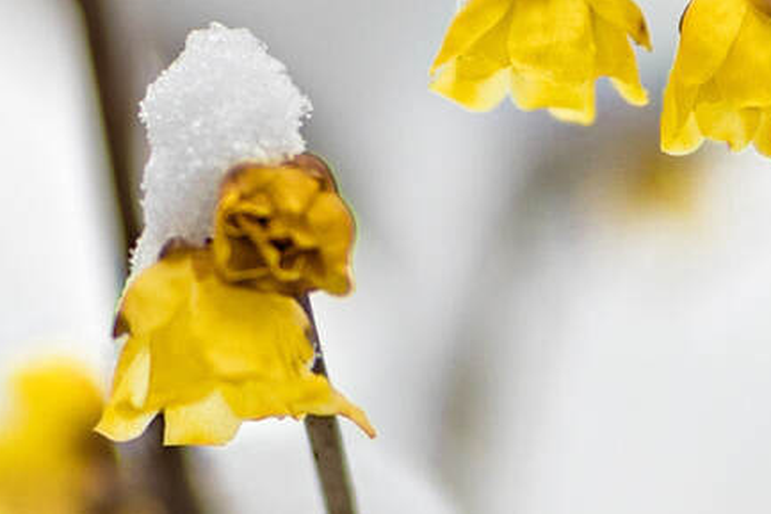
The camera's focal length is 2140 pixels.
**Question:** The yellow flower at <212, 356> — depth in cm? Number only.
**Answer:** 18.4

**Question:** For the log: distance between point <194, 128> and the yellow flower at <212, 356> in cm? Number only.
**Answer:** 2.1

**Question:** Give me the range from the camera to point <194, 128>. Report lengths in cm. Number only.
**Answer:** 19.0

